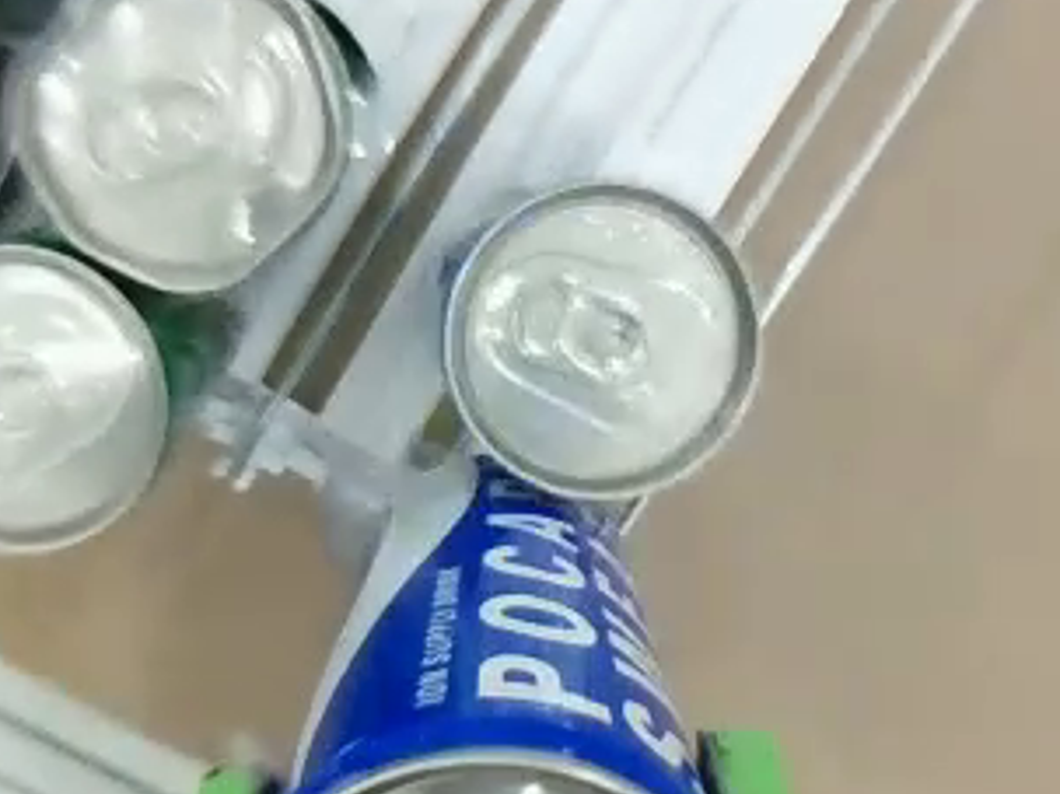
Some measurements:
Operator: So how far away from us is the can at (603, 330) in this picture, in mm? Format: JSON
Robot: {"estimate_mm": 200}
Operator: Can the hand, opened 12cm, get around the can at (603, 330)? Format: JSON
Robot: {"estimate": true}
